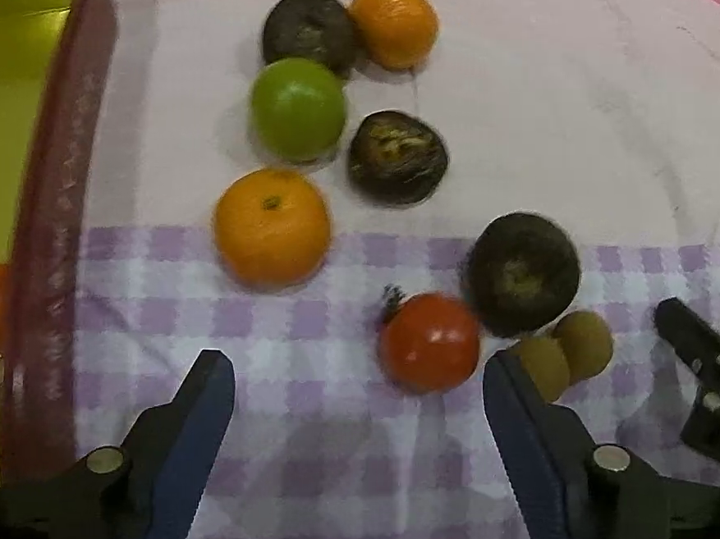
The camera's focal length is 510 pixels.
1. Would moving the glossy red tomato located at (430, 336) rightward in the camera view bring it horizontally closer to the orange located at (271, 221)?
no
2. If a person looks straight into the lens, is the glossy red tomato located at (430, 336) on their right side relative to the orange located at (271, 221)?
no
